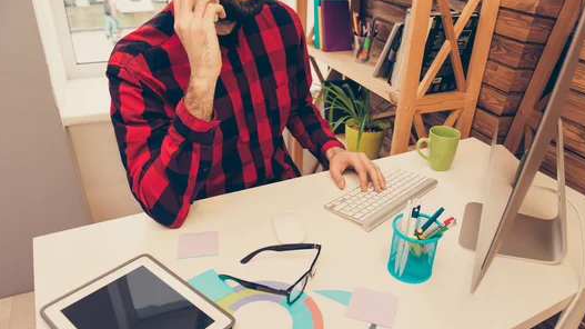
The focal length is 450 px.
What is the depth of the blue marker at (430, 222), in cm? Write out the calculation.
Opposite edges: (416, 234), (443, 208)
True size parallel to the image plane ≈ 7.2 cm
Apparent size = √((443 − 416)² + (234 − 208)²) = 37 px
Distance from the camera = focal length × true size / apparent size = 450 × 7.2 / 37 = 87.6 cm
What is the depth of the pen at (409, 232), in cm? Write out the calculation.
Opposite edges: (414, 199), (399, 276)
True size parallel to the image plane ≈ 15.1 cm
Apparent size = √((414 − 399)² + (276 − 199)²) = 78 px
Distance from the camera = focal length × true size / apparent size = 450 × 15.1 / 78 = 87.1 cm
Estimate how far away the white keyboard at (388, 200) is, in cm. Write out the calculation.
Opposite edges: (324, 208), (436, 181)
True size parallel to the image plane ≈ 27.6 cm
Apparent size = √((436 − 324)² + (208 − 181)²) = 115 px
Distance from the camera = focal length × true size / apparent size = 450 × 27.6 / 115 = 108.0 cm
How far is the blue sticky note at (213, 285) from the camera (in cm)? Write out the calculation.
Opposite edges: (187, 280), (233, 290)
True size parallel to the image plane ≈ 8.5 cm
Apparent size = √((233 − 187)² + (290 − 280)²) = 47 px
Distance from the camera = focal length × true size / apparent size = 450 × 8.5 / 47 = 81.4 cm
